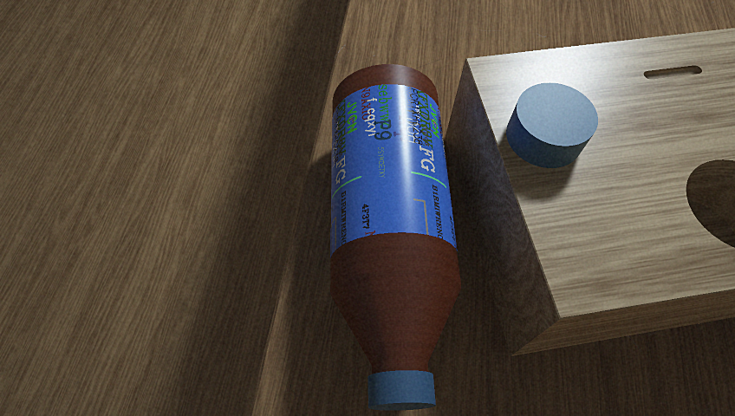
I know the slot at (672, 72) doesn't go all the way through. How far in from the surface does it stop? 0.3 cm
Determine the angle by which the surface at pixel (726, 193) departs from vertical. 0°
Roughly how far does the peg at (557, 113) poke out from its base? 1.8 cm
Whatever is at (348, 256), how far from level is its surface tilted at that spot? 45°
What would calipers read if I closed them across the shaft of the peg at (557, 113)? 3.7 cm
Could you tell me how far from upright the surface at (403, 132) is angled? 80°
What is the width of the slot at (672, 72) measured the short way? 0.6 cm
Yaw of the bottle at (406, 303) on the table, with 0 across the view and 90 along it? 89°
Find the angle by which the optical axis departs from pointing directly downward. 28°
